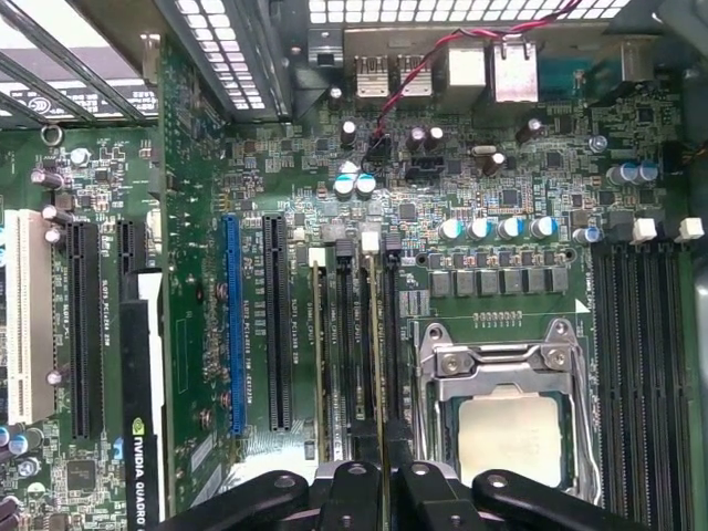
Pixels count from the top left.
(1) How far does the camera sit from the spot at pixel (543, 238)? In mm, please.
Solution: approx. 194 millimeters
(2) depth from camera for the processor socket at (509, 433)
In mm, please.
Solution: approx. 184 millimeters
(3) Is the spot at pixel (175, 49) less than 200 millimeters from the camera? Write 1 for yes and 0 for no.
Solution: 1
(4) The processor socket at (509, 433) to the spot at pixel (175, 49), how far? In mm, please.
Solution: approx. 188 millimeters
(5) From where the camera stands, is the spot at pixel (131, 379) or the spot at pixel (205, 417) closer?
Solution: the spot at pixel (131, 379)
(6) the depth at the spot at pixel (33, 475)? In mm, please.
Solution: approx. 184 millimeters
(7) Not the pixel distance, the real one: how far is the spot at pixel (33, 475) from the spot at pixel (131, 379)? In mm, please.
Solution: approx. 114 millimeters
(8) Give me the depth of the spot at pixel (523, 386). In mm, please.
Solution: approx. 186 millimeters
